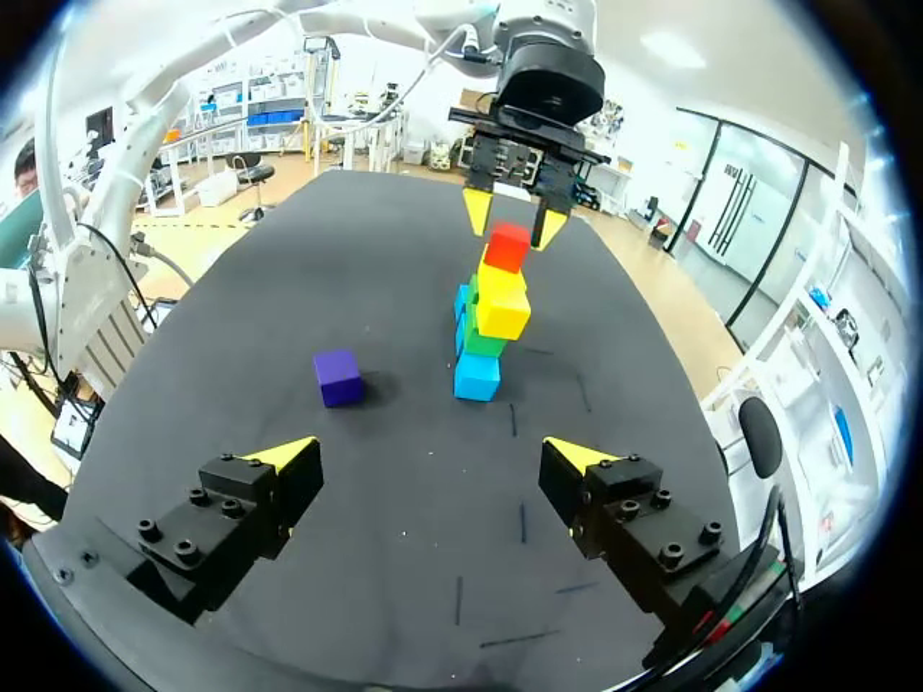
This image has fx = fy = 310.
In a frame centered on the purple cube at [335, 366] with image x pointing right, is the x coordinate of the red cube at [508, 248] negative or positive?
positive
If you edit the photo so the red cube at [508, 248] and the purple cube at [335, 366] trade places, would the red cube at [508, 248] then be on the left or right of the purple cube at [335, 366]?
left
